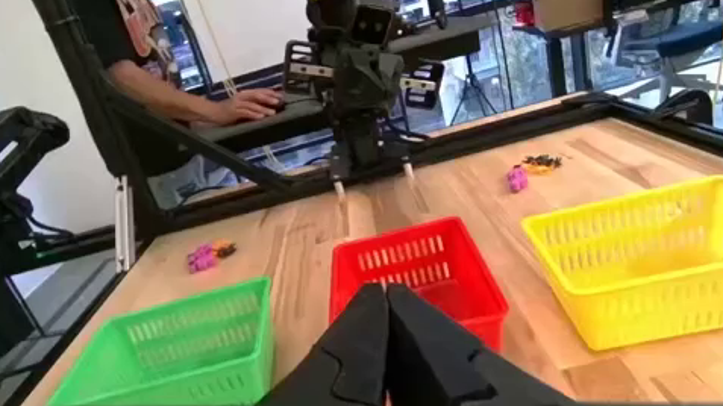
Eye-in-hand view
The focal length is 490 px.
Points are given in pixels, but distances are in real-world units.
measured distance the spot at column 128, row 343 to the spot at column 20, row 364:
2.47m
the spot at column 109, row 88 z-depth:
0.69m
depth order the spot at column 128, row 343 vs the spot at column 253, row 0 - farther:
the spot at column 253, row 0
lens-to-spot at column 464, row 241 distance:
0.40m
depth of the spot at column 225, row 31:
3.13m
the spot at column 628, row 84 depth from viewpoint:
3.44m
